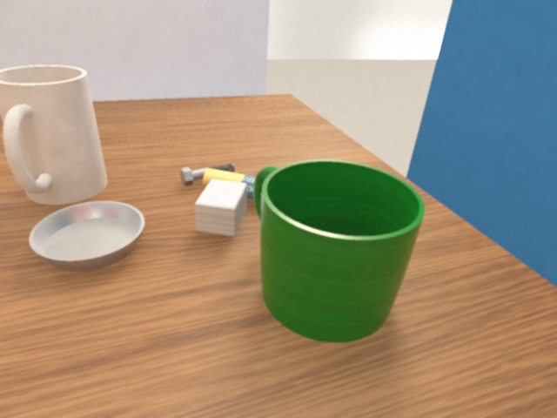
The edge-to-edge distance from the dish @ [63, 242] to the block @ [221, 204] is 39mm.
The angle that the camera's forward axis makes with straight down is 59 deg.
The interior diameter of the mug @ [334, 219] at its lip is 88mm.
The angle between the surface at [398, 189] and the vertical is 0 deg.
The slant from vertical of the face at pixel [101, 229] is 90 deg.
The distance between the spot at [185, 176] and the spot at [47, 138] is 117mm.
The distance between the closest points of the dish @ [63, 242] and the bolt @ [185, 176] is 69mm.
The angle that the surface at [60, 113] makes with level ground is 90 deg.
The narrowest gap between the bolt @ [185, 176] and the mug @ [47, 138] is 69mm.
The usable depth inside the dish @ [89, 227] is 12mm.
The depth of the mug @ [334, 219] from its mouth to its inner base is 72mm.
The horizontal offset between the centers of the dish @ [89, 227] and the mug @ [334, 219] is 178mm.
